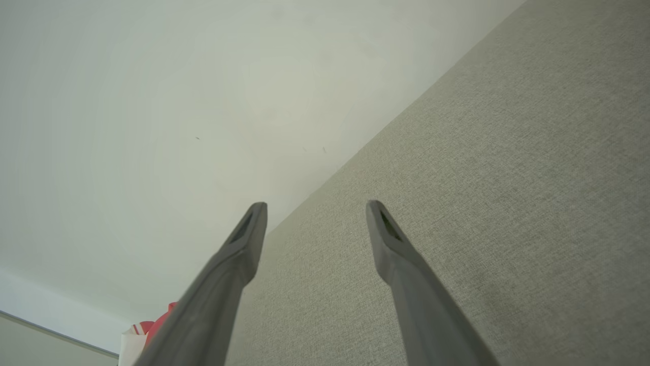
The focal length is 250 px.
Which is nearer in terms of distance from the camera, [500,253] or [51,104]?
[500,253]

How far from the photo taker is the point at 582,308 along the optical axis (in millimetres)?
125

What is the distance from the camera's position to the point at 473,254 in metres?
0.181

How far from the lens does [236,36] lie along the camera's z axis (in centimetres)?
48.7

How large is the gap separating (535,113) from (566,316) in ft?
0.545

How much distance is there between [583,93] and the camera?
183 mm

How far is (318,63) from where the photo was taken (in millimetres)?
511

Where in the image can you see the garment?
(152, 328)

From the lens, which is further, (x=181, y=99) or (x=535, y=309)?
(x=181, y=99)

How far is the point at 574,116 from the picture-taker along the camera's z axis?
0.179 m

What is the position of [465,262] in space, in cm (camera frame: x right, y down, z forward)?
(10.3, 4.3, 18.2)

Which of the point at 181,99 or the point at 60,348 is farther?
the point at 60,348

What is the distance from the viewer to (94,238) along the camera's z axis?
2.612ft

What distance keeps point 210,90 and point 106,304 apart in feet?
3.433

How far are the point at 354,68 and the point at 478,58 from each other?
0.248 metres

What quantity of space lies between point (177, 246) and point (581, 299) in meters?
0.927

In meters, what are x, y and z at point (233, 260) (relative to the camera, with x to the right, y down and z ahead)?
(-0.030, 0.019, 0.082)

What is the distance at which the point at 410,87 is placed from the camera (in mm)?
532
